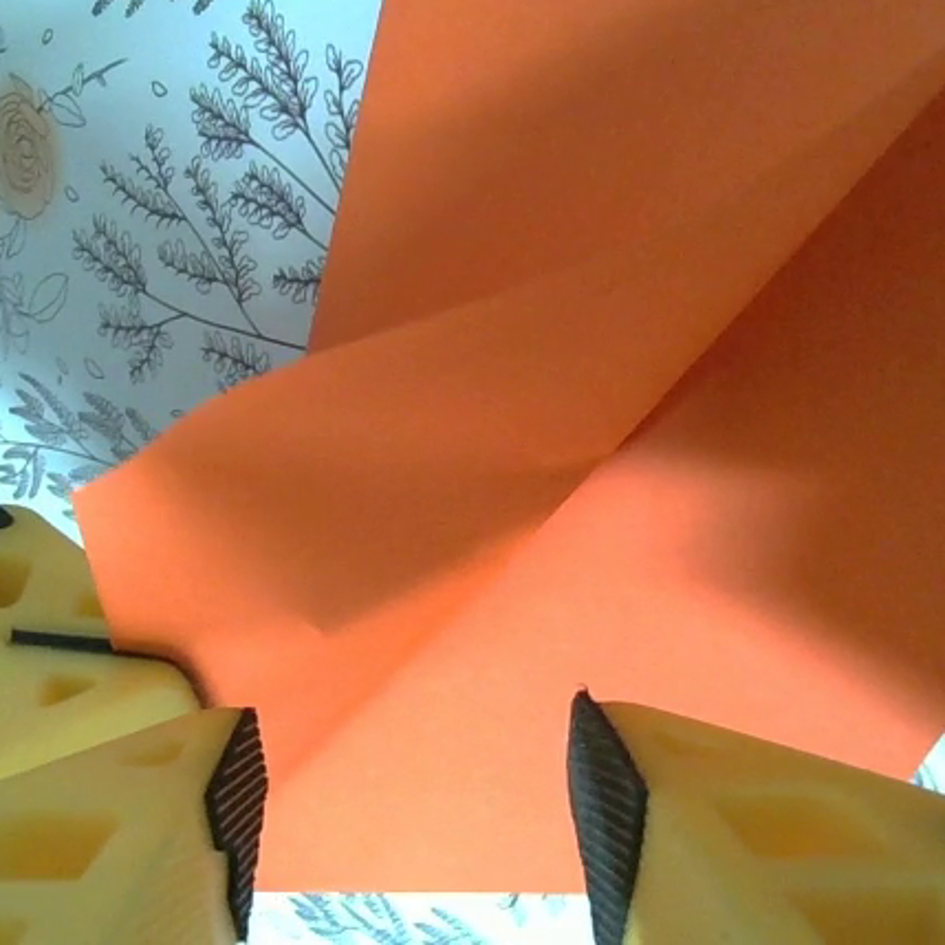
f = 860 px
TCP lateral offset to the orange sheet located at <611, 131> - 0.02 meters right
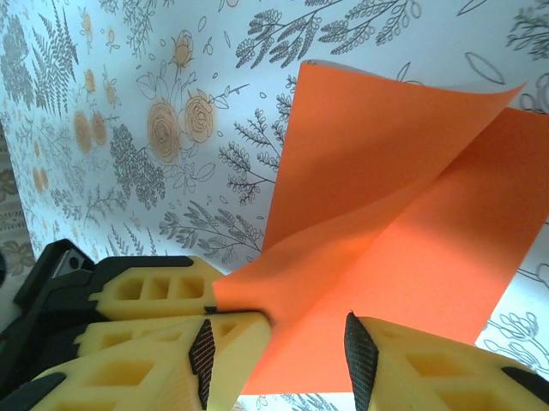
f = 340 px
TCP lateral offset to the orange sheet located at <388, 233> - 0.04 meters right
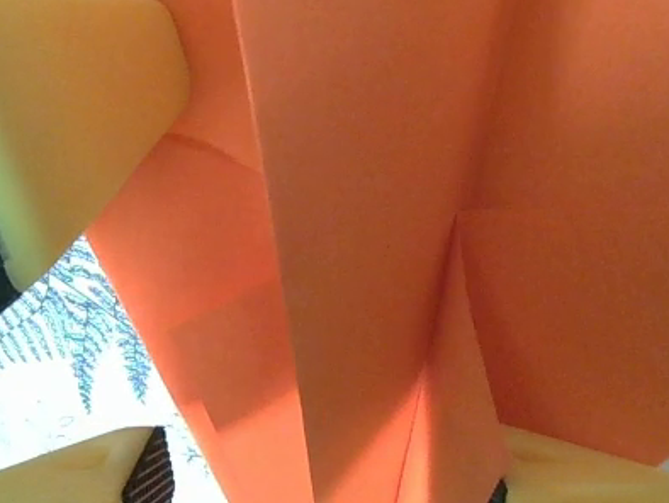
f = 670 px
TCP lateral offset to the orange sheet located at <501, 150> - 0.03 meters right
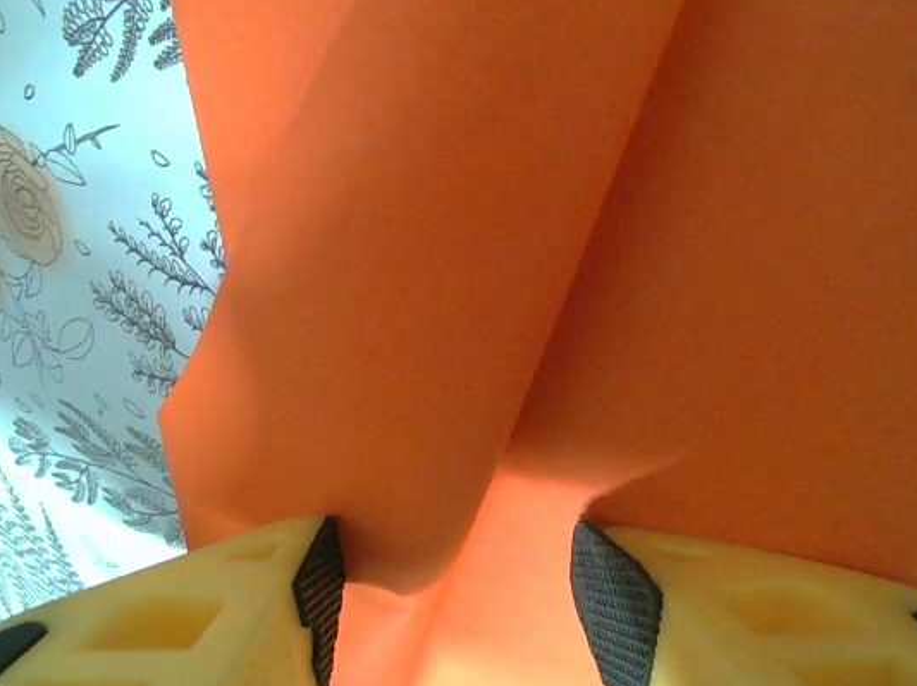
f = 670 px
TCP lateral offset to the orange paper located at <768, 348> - 0.03 meters right
